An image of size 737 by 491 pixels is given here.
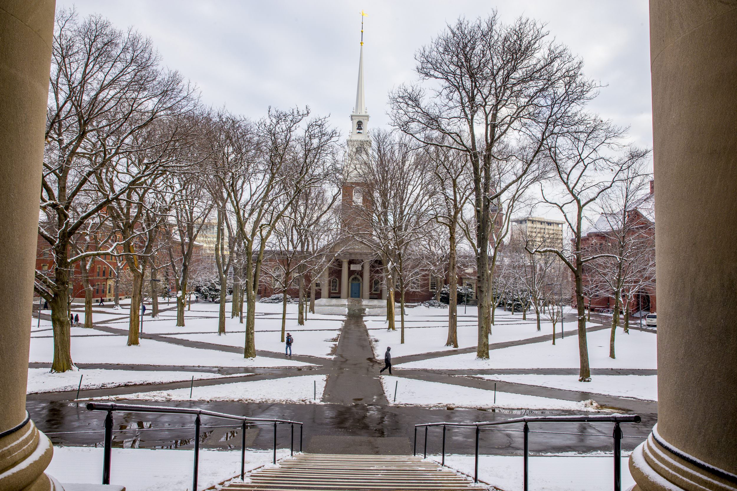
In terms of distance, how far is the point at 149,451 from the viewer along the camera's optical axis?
24.4 feet

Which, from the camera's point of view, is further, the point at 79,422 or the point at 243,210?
the point at 243,210

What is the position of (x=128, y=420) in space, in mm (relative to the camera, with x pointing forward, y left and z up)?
(10914, 5796, -4227)

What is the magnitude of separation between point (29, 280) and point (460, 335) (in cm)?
3050

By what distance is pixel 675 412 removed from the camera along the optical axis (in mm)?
2768

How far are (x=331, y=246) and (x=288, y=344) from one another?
1268 centimetres

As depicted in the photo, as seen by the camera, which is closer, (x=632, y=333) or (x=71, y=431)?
(x=71, y=431)

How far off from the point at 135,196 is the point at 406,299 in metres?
41.5

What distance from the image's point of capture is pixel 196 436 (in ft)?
16.6

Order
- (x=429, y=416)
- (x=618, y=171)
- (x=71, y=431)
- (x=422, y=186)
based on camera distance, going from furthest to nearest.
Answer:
(x=422, y=186), (x=618, y=171), (x=429, y=416), (x=71, y=431)

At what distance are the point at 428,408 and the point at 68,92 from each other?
15.5 meters

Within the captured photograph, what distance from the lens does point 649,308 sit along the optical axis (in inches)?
2048

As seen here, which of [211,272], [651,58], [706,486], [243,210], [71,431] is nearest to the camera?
[706,486]

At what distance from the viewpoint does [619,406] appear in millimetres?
13602

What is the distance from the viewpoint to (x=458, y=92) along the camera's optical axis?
1972cm

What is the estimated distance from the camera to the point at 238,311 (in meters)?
42.3

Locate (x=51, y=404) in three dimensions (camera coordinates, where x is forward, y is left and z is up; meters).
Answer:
(12.52, 8.78, -4.41)

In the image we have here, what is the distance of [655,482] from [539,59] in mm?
18430

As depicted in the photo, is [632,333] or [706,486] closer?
[706,486]

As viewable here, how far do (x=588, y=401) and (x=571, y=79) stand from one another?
1152 centimetres

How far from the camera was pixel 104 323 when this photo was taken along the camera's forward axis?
3541 cm

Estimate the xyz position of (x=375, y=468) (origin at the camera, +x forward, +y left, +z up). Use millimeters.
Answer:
(6734, -99, -3328)

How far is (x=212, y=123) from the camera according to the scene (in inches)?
867
